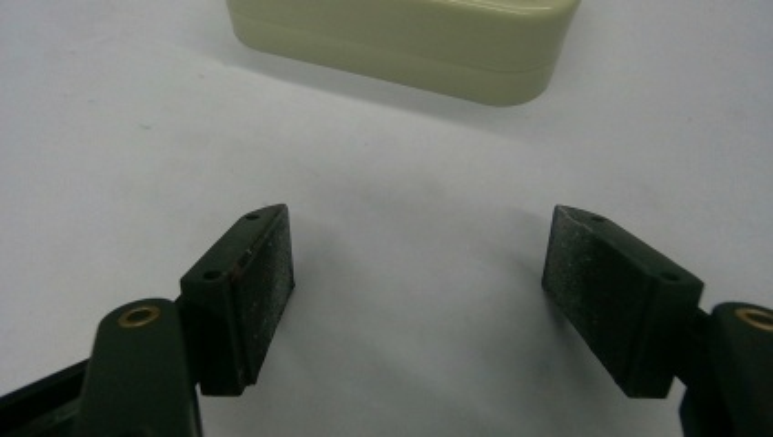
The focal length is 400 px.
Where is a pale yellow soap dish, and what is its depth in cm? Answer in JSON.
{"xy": [467, 50], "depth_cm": 12.1}
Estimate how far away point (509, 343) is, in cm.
9.8
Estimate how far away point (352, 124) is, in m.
0.131
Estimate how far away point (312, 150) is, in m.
0.126
